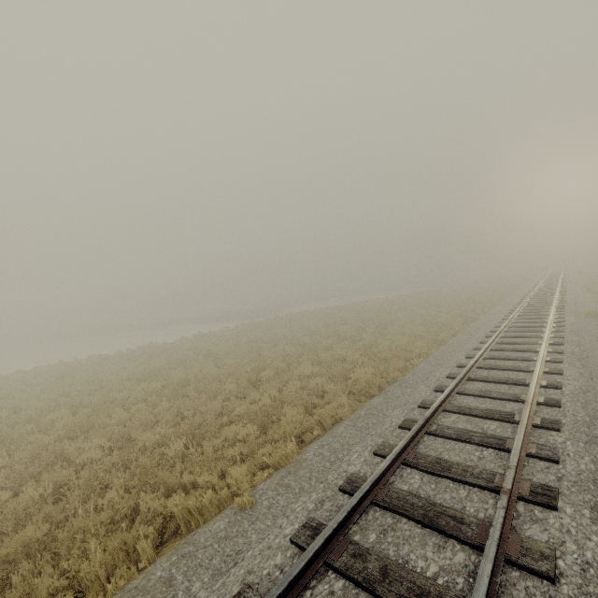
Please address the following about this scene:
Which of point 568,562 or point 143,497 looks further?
point 143,497

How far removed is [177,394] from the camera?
11344 mm

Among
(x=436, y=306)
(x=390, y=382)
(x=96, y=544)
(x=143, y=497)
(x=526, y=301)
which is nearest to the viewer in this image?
(x=96, y=544)

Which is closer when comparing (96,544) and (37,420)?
(96,544)

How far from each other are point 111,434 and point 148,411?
5.59 feet

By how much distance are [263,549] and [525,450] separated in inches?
167

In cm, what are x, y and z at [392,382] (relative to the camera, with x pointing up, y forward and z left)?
(-273, 976, -306)

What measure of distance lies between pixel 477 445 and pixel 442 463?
36.5 inches

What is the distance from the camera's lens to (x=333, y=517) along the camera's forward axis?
4039mm

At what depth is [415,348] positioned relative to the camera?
12.2 meters

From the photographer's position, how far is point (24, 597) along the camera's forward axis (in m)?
3.70

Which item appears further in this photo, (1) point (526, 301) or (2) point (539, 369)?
(1) point (526, 301)

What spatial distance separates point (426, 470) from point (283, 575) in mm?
2565

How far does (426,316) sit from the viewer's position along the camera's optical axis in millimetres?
22047

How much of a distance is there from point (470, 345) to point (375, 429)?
7402mm

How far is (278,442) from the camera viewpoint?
7371 millimetres

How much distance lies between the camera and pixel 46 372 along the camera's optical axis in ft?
63.8

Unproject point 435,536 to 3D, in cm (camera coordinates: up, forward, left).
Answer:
(-281, 354, -162)

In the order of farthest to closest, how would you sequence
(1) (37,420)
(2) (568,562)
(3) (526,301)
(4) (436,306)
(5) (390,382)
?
1. (4) (436,306)
2. (3) (526,301)
3. (1) (37,420)
4. (5) (390,382)
5. (2) (568,562)

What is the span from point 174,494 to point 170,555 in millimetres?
1508

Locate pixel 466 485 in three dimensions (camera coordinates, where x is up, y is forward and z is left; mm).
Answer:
(-2676, 4293, -2408)

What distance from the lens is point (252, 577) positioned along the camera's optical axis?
3334mm

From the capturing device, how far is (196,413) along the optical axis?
9.32m
